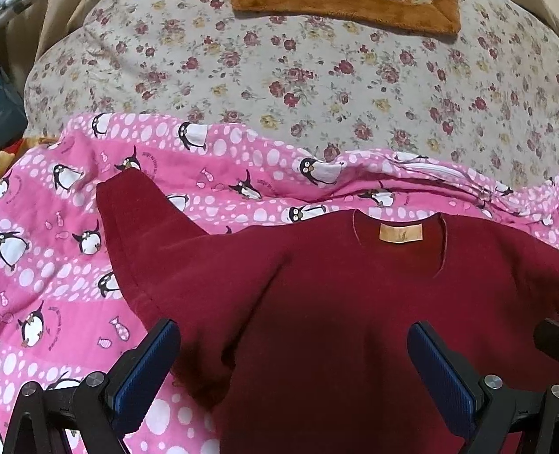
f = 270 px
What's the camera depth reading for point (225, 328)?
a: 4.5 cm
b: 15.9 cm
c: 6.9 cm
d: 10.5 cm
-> b
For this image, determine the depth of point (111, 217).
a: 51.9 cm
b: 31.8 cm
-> b
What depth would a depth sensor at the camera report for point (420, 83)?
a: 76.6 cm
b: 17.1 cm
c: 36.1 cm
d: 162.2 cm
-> c
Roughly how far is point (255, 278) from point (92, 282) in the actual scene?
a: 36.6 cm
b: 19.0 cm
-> b
